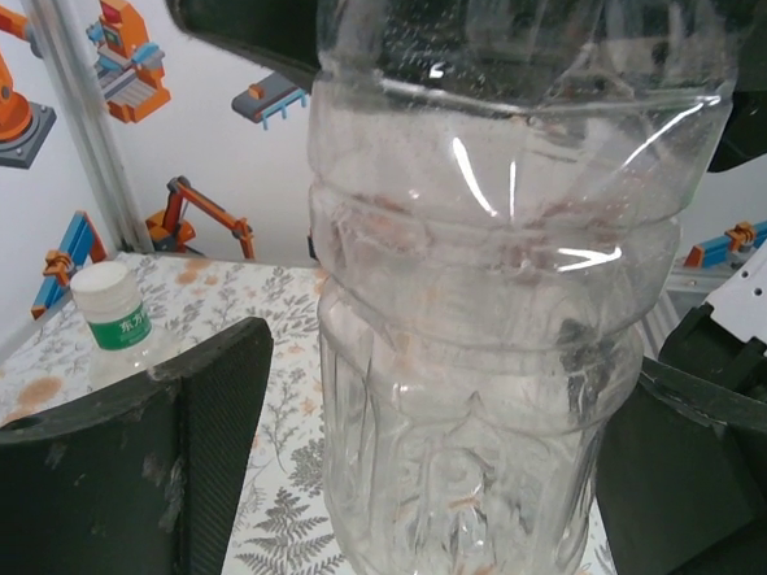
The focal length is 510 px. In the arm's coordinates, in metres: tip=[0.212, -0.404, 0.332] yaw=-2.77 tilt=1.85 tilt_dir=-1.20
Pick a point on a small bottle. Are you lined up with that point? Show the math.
Small bottle: pixel (113, 309)
Where the gripper would land if it went straight down: below the image
Gap right in the image ≈ -0.226 m
Gap up in the image ≈ 0.171 m
Image right, in the arm's axes = (cos(yaw), sin(yaw)) = (cos(-2.77), sin(-2.77)) = (-0.932, -0.363)
Image up, in the arm's axes = (-sin(yaw), cos(yaw)) = (0.363, -0.932)
Move = gap right × image right + gap up × image up = -0.226 × (-0.932, -0.363) + 0.171 × (0.363, -0.932) = (0.273, -0.077) m
Goal = tip + move = (0.212, -0.404) + (0.273, -0.077) = (0.485, -0.481) m
Distance to move = √(0.273² + (-0.077)²) = 0.284 m
Lined up (within 0.02 m)? 0.284 ≥ 0.02, so no
